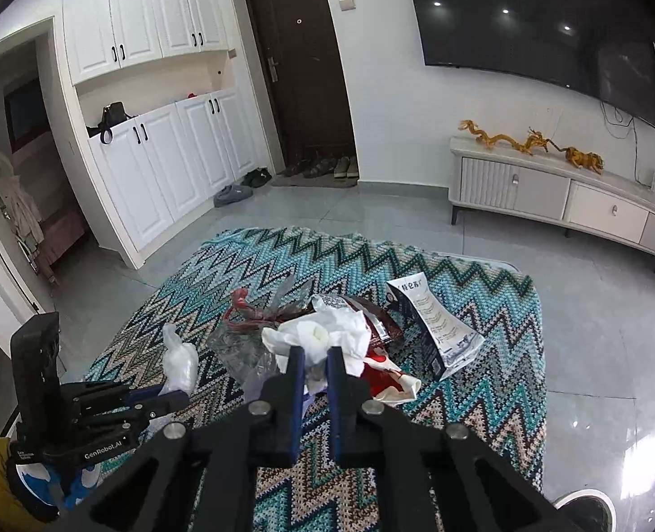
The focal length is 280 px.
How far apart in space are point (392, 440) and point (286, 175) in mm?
2497

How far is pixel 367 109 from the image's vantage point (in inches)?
56.35

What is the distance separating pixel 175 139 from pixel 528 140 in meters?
2.201

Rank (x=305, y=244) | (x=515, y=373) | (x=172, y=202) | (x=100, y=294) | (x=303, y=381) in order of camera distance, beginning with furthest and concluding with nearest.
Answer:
(x=172, y=202) → (x=100, y=294) → (x=305, y=244) → (x=515, y=373) → (x=303, y=381)

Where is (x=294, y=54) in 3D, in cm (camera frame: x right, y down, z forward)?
(-25.7, -185.2, 187.3)

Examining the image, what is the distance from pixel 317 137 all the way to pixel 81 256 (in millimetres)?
2759

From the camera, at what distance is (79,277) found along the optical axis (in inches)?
67.34

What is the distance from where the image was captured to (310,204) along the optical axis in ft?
5.927

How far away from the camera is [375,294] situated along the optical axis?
13.97 inches

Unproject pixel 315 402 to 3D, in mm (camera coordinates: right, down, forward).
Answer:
(-11, 133, 247)

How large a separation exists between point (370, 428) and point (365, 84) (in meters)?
1.681

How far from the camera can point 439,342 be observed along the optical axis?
0.786 ft

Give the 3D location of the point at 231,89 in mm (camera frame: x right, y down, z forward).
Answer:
(-820, -1567, 1957)

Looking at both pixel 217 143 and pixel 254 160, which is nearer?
pixel 217 143

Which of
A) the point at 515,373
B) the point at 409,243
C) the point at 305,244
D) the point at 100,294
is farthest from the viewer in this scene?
the point at 100,294

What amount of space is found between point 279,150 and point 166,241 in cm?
138.2

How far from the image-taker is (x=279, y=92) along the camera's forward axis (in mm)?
2173

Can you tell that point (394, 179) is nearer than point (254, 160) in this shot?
Yes

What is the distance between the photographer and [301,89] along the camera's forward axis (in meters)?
2.080

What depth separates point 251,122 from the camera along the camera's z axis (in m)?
2.219

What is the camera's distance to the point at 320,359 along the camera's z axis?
0.115 meters

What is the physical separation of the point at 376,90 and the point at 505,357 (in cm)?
154.3
